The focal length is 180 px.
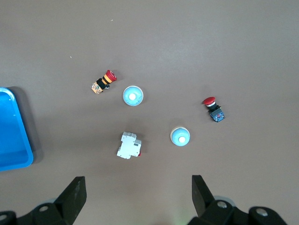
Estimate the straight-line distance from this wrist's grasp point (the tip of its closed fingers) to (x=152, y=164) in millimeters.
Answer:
483

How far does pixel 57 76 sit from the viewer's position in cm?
56.3

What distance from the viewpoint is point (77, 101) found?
58.1 cm

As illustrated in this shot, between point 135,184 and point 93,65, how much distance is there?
1.403 feet

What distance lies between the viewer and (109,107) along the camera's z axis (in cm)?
58.7

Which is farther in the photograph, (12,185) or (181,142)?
(12,185)

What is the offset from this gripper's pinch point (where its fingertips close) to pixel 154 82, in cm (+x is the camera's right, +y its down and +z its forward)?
(2.4, -15.9, 40.9)

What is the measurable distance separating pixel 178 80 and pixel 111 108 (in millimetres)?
233

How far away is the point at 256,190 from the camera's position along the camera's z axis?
0.658 m

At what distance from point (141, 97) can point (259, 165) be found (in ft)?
1.586

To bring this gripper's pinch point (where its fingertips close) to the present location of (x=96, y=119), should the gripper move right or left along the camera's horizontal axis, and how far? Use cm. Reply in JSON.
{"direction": "left", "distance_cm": 16.7}

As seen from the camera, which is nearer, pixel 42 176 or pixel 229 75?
pixel 229 75

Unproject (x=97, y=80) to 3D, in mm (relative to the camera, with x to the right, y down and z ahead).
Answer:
(-167, -103, 568)

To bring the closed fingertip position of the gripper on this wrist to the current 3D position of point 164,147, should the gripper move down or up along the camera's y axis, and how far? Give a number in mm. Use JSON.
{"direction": "down", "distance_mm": 58}

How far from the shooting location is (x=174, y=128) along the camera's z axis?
605mm

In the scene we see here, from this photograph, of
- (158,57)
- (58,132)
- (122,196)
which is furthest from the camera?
(122,196)

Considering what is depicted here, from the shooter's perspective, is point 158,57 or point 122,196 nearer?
point 158,57

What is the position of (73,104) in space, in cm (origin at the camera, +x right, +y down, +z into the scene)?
(-24.8, -2.9, 58.2)

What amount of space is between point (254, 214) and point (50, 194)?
73.2cm

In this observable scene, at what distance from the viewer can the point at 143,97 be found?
58.2 cm

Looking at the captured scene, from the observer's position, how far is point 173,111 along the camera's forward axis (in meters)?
0.593

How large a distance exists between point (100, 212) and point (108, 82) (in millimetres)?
481

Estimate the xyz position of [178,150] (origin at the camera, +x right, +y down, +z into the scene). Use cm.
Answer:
(9.5, 12.7, 62.1)

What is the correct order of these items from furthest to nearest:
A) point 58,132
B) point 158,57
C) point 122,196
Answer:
point 122,196 > point 58,132 > point 158,57

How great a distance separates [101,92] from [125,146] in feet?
0.612

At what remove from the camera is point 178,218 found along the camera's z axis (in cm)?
67.8

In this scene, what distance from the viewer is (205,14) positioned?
53.3cm
